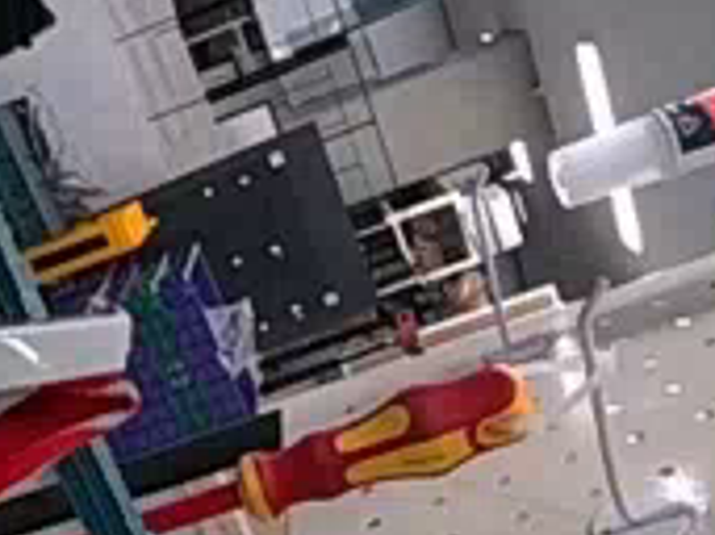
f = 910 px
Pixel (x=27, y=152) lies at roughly 276 centimeters from the camera.
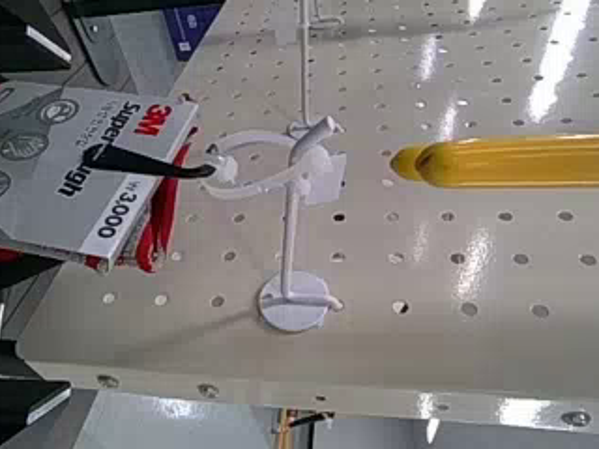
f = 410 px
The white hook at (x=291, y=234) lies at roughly 15 centimeters from the camera.
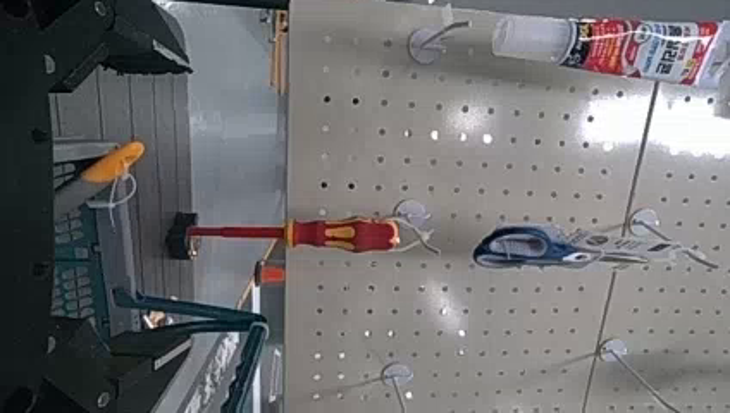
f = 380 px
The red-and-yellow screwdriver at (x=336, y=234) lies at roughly 33 centimeters from the camera.
